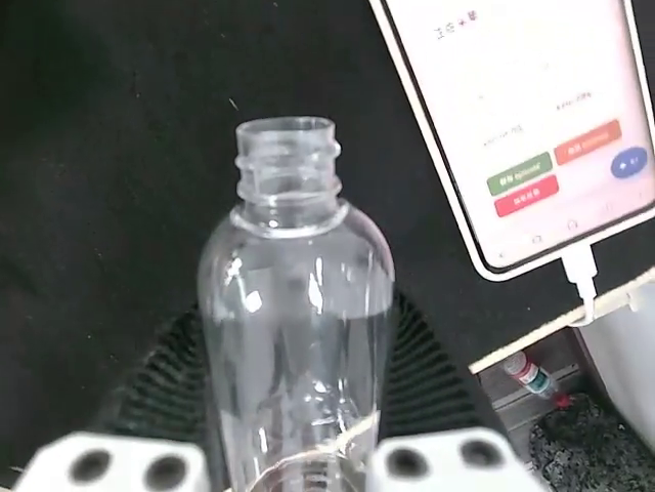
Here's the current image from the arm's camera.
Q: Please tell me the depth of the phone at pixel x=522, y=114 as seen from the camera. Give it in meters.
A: Roughly 0.16 meters.
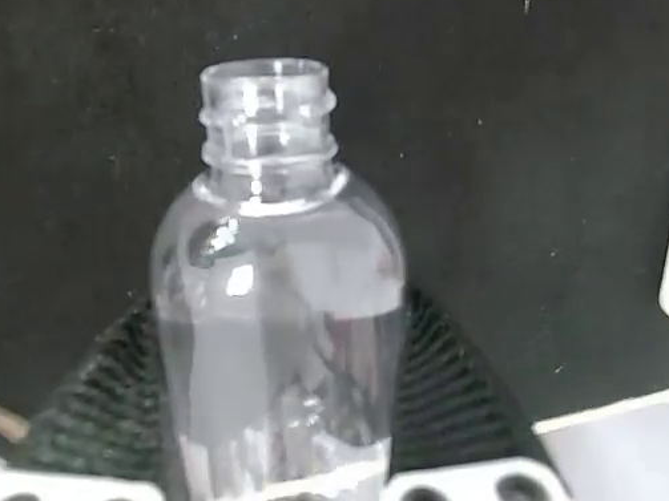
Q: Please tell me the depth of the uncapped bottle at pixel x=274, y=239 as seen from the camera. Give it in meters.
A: Roughly 0.10 meters.
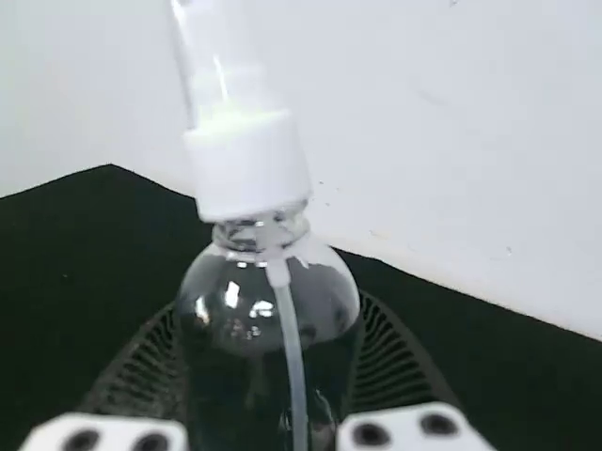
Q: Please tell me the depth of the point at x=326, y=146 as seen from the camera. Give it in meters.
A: Roughly 0.30 meters.
